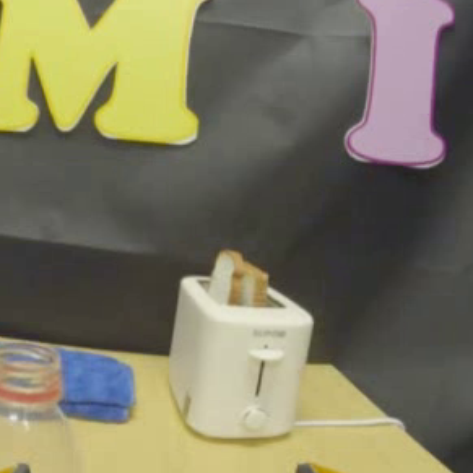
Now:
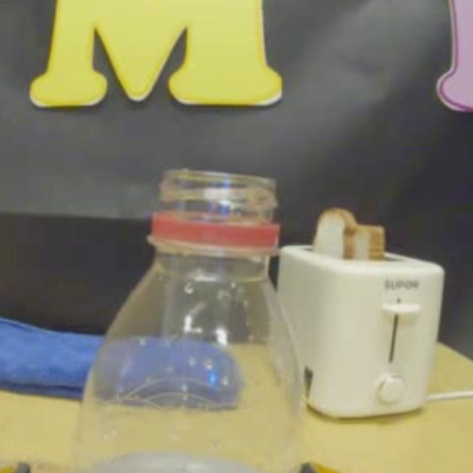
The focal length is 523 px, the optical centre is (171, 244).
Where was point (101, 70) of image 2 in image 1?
[34, 99]
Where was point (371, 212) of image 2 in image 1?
[268, 252]
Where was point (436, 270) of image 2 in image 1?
[306, 320]
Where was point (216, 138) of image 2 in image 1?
[134, 172]
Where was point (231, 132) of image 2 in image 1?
[148, 167]
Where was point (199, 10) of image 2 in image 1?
[129, 47]
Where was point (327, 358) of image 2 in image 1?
[202, 387]
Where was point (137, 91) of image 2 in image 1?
[65, 122]
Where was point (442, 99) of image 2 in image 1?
[349, 150]
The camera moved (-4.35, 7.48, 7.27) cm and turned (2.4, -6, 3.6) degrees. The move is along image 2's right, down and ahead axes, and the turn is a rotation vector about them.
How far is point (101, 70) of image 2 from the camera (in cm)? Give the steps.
In image 1: (34, 99)
Lens distortion: too large to triangulate
Estimated depth ≈ 70.7 cm
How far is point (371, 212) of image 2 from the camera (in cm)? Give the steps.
In image 1: (268, 252)
Lens distortion: too large to triangulate
Estimated depth ≈ 65.2 cm
